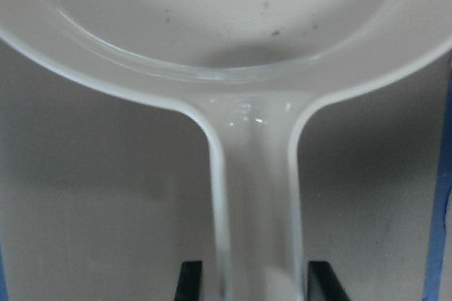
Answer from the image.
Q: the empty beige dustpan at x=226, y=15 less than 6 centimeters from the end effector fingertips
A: No
